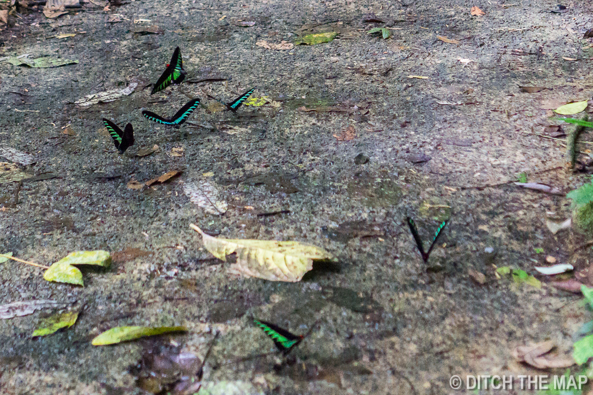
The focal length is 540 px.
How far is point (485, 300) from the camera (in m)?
0.870
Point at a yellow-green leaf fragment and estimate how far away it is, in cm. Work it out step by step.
Position in the image: (266, 257)
Edge pixels: (205, 246), (329, 258)
Size in the image = √((329 − 205)² + (258 − 246)²) = 125 px
Physical size ≈ 22.2 cm
Distance from the camera = focal length × physical size ÷ size in the image = 540 × 22.2 ÷ 125 = 95.9 cm
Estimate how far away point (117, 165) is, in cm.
121.4
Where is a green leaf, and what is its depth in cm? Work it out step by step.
Position in the image: (132, 333)
Edge pixels: (93, 339), (184, 326)
Size in the image = √((184 − 93)² + (339 − 326)²) = 92 px
Physical size ≈ 14.5 cm
Distance from the camera = focal length × physical size ÷ size in the image = 540 × 14.5 ÷ 92 = 85.1 cm
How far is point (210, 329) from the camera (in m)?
0.854
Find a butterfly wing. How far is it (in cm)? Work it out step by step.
Position in the image: (279, 336)
Edge pixels: (253, 320), (295, 345)
Size in the image = √((295 − 253)² + (345 − 320)²) = 49 px
Physical size ≈ 7.5 cm
Distance from the camera = focal length × physical size ÷ size in the image = 540 × 7.5 ÷ 49 = 82.7 cm
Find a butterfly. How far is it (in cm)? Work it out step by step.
Position in the image: (177, 116)
Edge pixels: (148, 119), (199, 103)
Size in the image = √((199 − 148)² + (119 − 103)²) = 53 px
Physical size ≈ 12.3 cm
Distance from the camera = focal length × physical size ÷ size in the image = 540 × 12.3 ÷ 53 = 125.3 cm
